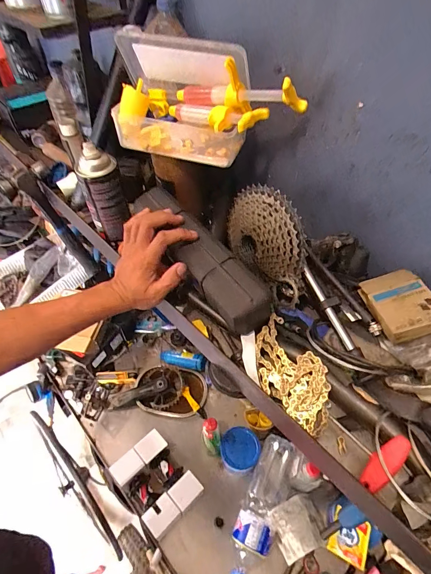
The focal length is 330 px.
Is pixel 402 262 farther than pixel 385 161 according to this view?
Yes

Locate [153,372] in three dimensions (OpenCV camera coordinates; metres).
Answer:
(-0.197, 0.270, 1.036)

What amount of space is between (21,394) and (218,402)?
134.2cm

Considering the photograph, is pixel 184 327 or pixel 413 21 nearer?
pixel 413 21

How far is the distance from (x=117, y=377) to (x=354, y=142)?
90.8 centimetres

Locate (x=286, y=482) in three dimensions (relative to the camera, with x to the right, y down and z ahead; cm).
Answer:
(17.5, 48.2, 80.7)

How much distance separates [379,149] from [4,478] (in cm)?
202.0

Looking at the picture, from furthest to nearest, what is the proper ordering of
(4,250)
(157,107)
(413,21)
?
(4,250) → (157,107) → (413,21)

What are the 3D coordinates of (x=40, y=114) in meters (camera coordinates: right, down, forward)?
(-0.423, -0.416, 0.790)

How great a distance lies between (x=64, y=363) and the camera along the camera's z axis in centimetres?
106.0

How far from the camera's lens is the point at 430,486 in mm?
336

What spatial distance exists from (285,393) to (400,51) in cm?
39.9

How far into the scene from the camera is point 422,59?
33.5 centimetres

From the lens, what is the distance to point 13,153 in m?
0.76

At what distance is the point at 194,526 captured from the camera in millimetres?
803

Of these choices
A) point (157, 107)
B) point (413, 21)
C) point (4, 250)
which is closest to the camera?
point (413, 21)

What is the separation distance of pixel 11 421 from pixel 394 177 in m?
1.99

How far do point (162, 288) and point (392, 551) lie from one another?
780mm

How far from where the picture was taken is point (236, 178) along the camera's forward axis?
1.875 feet

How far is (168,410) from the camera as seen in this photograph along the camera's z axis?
38.34 inches

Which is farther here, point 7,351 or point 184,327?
point 184,327

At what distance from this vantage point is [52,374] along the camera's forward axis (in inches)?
40.56

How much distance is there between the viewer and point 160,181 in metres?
0.55
